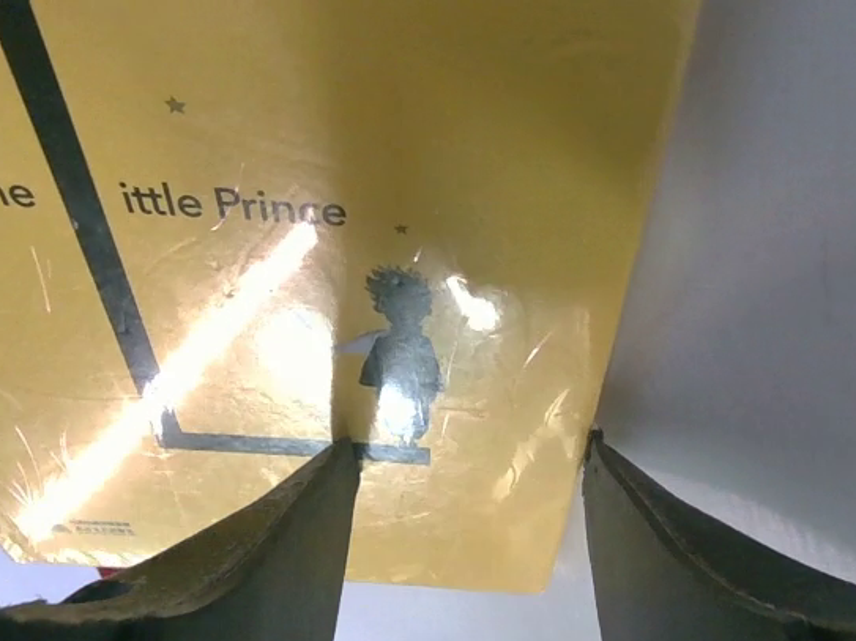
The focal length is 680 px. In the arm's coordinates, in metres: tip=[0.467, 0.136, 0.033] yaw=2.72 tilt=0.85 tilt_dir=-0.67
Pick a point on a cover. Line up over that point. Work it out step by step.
Cover: at (276, 189)
Going straight down, the gripper lands at: (468, 455)
Error right in the image ≈ -0.019 m
Error up in the image ≈ 0.063 m
Image right, in the arm's axes = (cos(yaw), sin(yaw)) = (cos(2.72), sin(2.72)) = (-0.912, 0.409)
Image up, in the arm's axes = (-sin(yaw), cos(yaw)) = (-0.409, -0.912)
Move = error right × image right + error up × image up = -0.019 × (-0.912, 0.409) + 0.063 × (-0.409, -0.912) = (-0.008, -0.065) m
Goal = tip + move = (0.467, 0.136) + (-0.008, -0.065) = (0.459, 0.071) m
Length of the move = √((-0.008)² + (-0.065)²) = 0.065 m
Lined up to begin with (within 0.02 m)? 0.065 ≥ 0.02, so no
